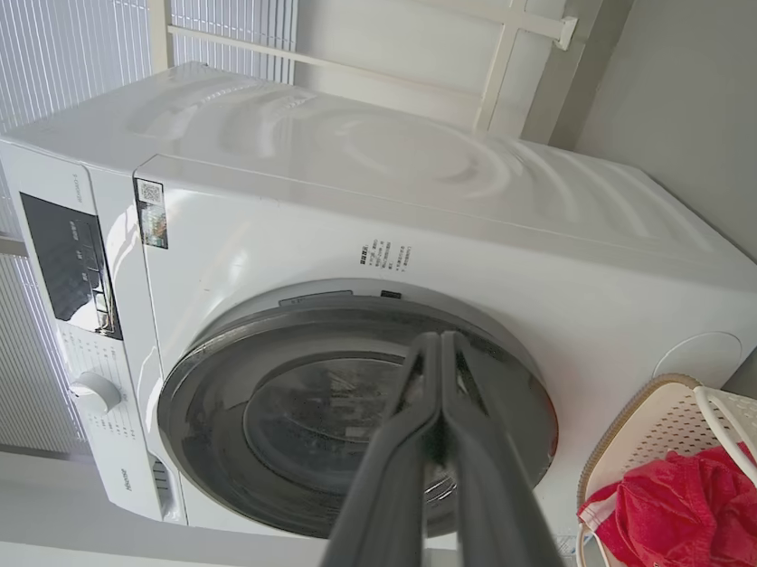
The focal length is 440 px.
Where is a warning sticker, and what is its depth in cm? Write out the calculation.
Position in the image: (384, 255)
Edges: (360, 250), (409, 260)
Size in pixels = √((409 - 360)² + (260 - 250)²) = 50 px
True size ≈ 4.6 cm
Depth = focal length × true size / size in pixels = 440 × 4.6 / 50 = 40.5 cm
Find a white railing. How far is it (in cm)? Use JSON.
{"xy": [509, 15], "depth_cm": 103.5}
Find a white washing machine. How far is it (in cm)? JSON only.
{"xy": [276, 226], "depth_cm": 39.1}
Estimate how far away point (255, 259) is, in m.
0.405
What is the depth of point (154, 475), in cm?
55.4
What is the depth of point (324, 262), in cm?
41.3
